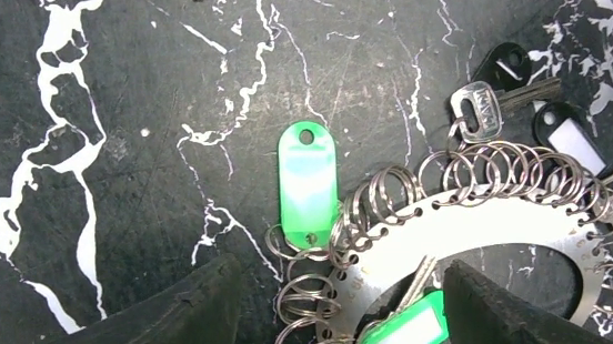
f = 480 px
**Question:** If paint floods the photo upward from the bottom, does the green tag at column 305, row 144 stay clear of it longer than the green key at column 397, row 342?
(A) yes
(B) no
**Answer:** A

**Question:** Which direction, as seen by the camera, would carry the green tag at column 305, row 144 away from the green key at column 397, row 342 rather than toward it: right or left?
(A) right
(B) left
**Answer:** B

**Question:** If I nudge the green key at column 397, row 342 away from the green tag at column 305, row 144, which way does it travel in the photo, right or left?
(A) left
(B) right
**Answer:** B

